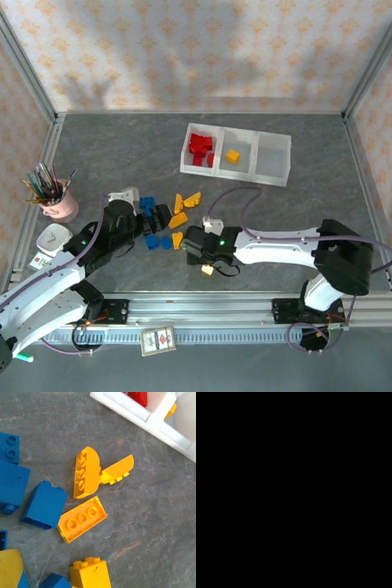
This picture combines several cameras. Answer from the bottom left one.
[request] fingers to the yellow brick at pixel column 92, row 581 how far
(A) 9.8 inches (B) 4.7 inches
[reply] (B)
